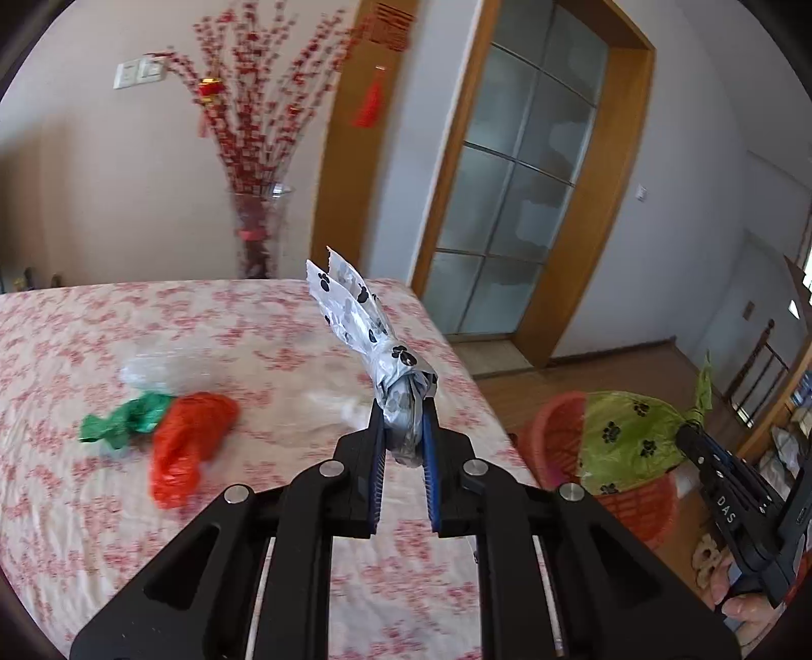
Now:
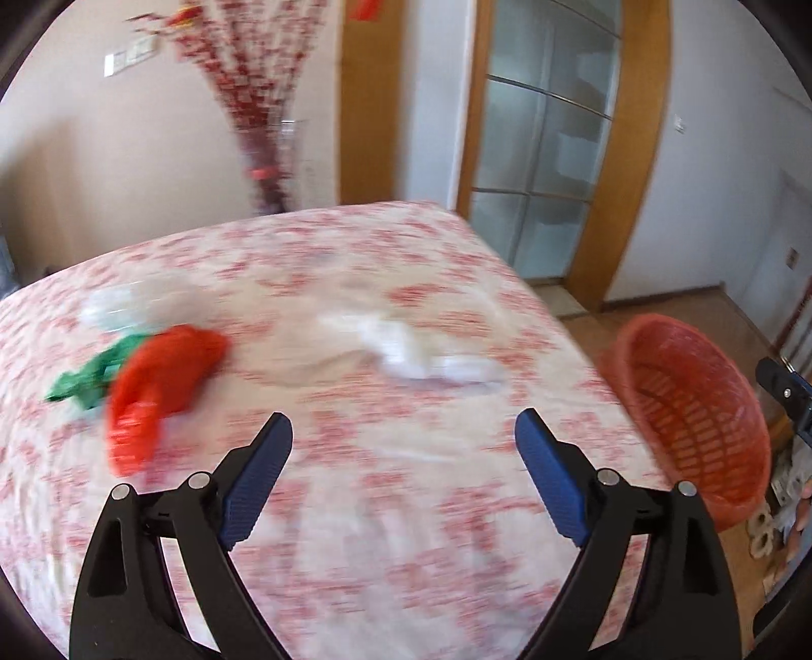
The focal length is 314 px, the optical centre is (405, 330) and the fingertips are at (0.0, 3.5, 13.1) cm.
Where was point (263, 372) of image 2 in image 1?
[268, 434]
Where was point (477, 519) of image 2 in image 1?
[416, 540]
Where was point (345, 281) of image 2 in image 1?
[326, 363]
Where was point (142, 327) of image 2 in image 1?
[168, 390]
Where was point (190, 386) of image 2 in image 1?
[215, 442]
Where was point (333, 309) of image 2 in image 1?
[318, 389]
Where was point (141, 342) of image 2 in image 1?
[170, 403]
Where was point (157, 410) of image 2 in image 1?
[199, 462]
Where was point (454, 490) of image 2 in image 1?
[403, 521]
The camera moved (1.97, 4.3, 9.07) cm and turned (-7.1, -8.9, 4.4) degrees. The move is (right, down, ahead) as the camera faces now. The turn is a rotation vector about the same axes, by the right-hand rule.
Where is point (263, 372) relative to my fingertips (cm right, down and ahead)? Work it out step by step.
Same point in image 1: (268, 434)
Lens distortion: too large to triangulate
Depth ≈ 20.6 cm
Right of the camera ≈ -10.1 cm
Down from the camera ≈ 3.0 cm
Offset = (right, down, depth) - fingertips = (-10.1, 3.0, 20.6) - (0.0, 3.5, 13.1) = (-10.1, -0.5, 7.5) cm
Between the fingers? no
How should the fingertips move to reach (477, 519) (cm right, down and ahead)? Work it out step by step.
Same point in image 1: (416, 540)
Lens distortion: too large to triangulate
Depth ≈ 14.2 cm
Right of the camera ≈ 3.9 cm
Down from the camera ≈ 10.1 cm
Offset = (right, down, depth) - fingertips = (3.9, 10.1, 14.2) - (0.0, 3.5, 13.1) = (3.9, 6.6, 1.1) cm
Between the fingers? no
